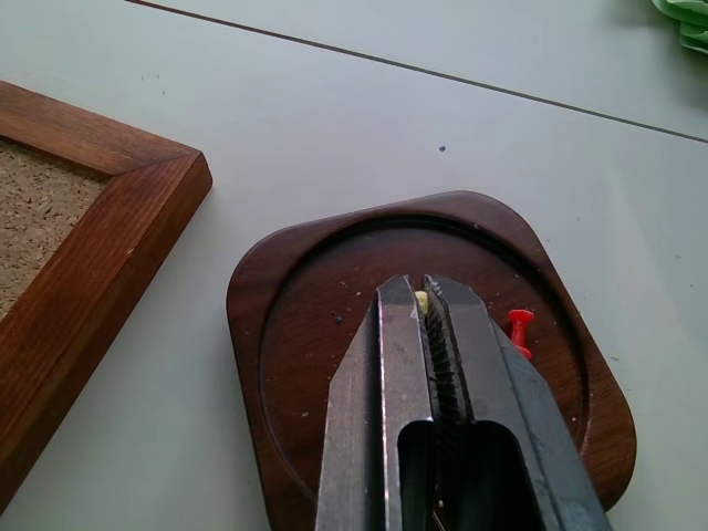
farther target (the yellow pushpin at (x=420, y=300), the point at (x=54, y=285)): the point at (x=54, y=285)
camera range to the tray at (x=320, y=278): 13.0 cm
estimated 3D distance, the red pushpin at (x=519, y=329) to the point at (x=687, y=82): 16.3 cm
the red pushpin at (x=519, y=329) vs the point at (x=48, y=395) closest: the point at (x=48, y=395)
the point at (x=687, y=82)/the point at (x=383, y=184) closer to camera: the point at (x=383, y=184)
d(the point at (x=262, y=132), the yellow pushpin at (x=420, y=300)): 10.2 cm
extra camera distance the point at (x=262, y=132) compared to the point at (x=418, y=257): 2.1 cm
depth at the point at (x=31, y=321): 11.0 cm
